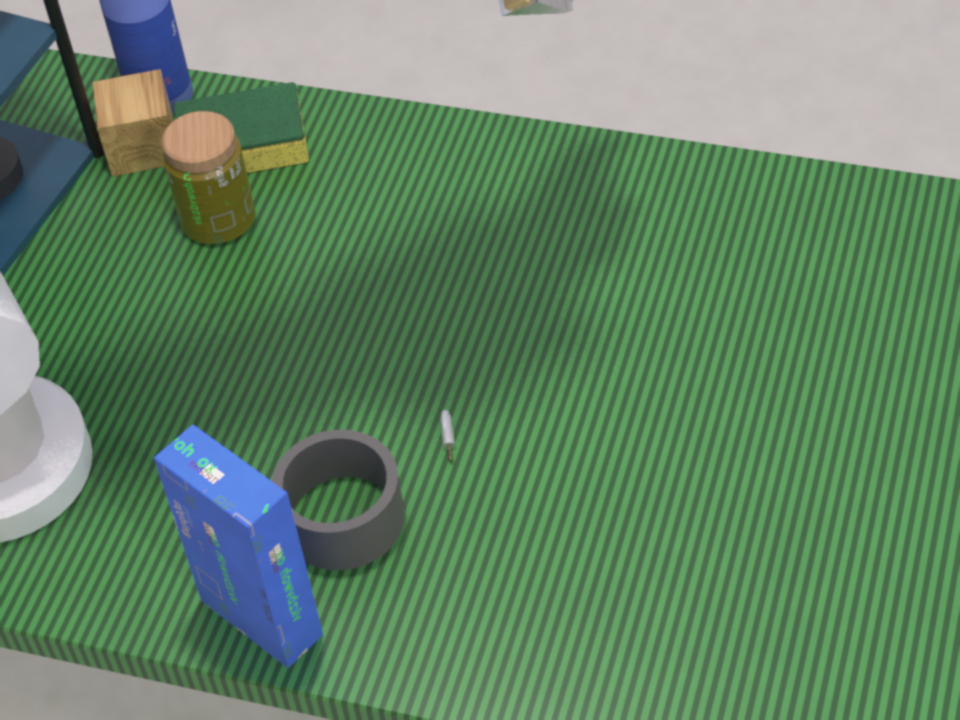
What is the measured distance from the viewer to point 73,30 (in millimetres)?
3090

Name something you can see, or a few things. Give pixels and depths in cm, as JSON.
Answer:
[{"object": "cube", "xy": [132, 120], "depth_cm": 174.8}]

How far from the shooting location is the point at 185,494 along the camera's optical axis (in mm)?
1374

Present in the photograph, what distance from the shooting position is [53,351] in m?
1.668

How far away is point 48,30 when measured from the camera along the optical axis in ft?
5.562

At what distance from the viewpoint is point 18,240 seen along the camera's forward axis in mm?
1738

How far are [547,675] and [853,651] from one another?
0.695 ft

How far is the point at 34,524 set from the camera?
1546 mm

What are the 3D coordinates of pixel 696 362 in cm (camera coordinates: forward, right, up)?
(160.9, 16.8, -0.2)

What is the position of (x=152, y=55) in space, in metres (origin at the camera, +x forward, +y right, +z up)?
(1.780, -0.280, 0.261)

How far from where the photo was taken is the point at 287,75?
2.990m

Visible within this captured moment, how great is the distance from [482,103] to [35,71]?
1116 millimetres

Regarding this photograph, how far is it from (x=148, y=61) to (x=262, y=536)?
0.589 meters

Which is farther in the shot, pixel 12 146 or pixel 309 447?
pixel 12 146

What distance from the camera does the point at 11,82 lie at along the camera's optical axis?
1659 mm

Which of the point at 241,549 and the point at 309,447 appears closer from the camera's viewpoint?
the point at 241,549

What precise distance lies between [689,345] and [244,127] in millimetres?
434

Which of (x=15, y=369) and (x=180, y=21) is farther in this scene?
(x=180, y=21)
